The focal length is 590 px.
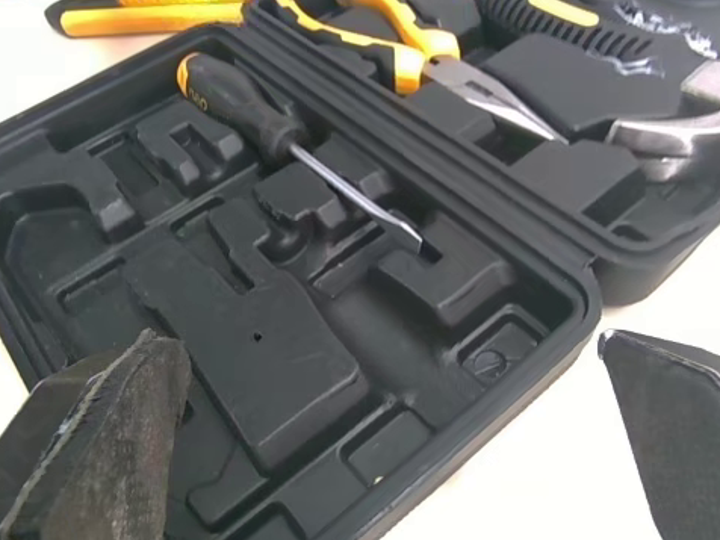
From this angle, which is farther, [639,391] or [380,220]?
[380,220]

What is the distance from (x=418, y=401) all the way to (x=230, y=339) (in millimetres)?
62

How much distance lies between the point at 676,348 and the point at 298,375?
117 millimetres

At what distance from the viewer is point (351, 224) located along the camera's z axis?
216 mm

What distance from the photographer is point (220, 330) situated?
0.189 meters

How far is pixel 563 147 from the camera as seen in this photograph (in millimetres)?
215

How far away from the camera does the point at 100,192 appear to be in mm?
232

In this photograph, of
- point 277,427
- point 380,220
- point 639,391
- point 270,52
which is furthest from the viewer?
point 270,52

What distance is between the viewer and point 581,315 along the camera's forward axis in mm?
171

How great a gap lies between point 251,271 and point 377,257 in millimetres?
43

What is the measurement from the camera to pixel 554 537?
15.8cm

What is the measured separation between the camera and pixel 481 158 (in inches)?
8.26

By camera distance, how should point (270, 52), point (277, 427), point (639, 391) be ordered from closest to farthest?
point (639, 391), point (277, 427), point (270, 52)

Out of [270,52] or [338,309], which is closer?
[338,309]

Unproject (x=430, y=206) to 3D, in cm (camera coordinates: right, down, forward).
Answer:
(2.5, -2.2, 21.1)

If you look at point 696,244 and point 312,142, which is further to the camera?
point 312,142

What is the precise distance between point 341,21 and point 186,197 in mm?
116

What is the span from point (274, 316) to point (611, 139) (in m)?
0.138

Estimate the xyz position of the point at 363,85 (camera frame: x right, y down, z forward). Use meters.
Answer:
(0.001, -0.075, 0.246)

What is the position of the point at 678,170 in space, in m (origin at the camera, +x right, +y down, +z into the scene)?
(0.114, -0.036, 0.214)

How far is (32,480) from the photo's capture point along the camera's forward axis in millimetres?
57

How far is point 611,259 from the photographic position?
0.596 feet

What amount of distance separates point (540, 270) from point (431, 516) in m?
0.081
